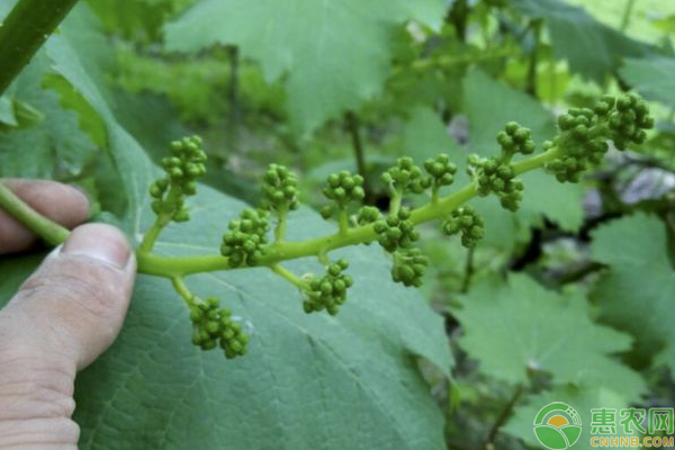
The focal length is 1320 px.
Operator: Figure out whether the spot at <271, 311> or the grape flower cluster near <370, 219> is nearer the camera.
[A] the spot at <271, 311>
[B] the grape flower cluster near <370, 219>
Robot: B
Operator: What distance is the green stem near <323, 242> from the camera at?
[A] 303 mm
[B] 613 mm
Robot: A
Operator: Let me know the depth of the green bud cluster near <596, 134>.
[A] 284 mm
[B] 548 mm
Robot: A
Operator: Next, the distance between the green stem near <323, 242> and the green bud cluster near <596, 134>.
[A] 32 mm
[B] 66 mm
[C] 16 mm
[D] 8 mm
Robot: B
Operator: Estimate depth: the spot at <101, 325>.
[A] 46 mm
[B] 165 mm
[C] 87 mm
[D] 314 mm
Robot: D
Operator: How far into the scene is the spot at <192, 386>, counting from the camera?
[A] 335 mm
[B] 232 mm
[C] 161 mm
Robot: A
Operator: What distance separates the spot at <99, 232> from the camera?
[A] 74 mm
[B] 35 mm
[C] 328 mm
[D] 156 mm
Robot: C
